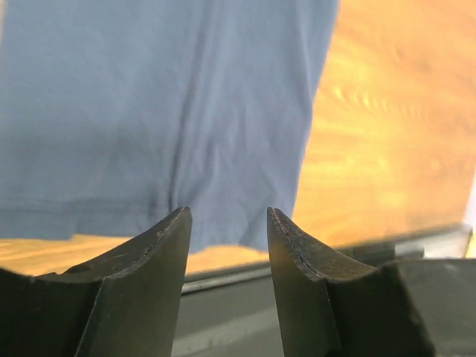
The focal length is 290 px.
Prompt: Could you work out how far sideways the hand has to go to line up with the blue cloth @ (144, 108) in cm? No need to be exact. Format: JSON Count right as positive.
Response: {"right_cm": -6}

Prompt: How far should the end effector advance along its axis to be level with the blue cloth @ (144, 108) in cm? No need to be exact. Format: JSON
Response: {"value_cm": 9}

